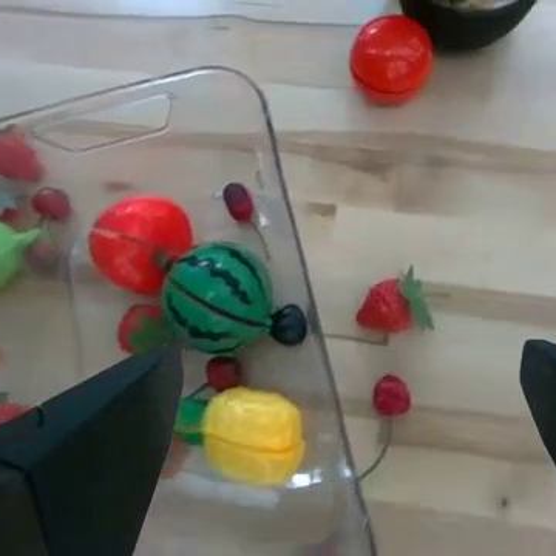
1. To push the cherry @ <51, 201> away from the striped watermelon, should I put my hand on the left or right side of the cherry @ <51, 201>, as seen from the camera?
right
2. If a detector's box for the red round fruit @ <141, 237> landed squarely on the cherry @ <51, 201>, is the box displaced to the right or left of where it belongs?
left
